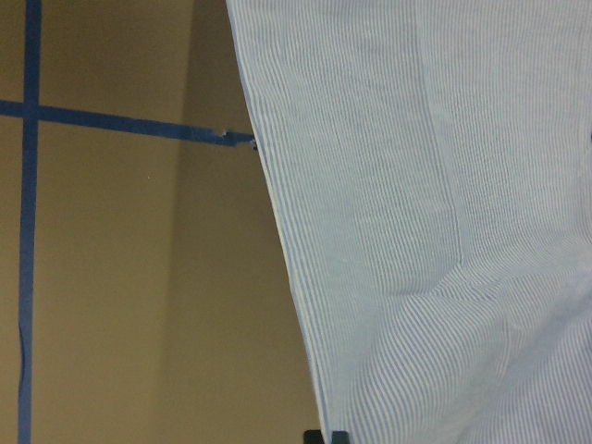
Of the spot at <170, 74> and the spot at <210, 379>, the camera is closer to the spot at <170, 74>.
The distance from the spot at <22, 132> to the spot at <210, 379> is 22 centimetres.
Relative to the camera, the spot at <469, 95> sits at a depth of 29 centimetres.
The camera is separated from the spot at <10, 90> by 28 centimetres.
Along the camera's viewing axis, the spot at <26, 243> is 30 centimetres out.
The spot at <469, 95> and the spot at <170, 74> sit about 20 centimetres from each other.
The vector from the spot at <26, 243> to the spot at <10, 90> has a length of 10 centimetres.
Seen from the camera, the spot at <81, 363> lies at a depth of 32 centimetres.
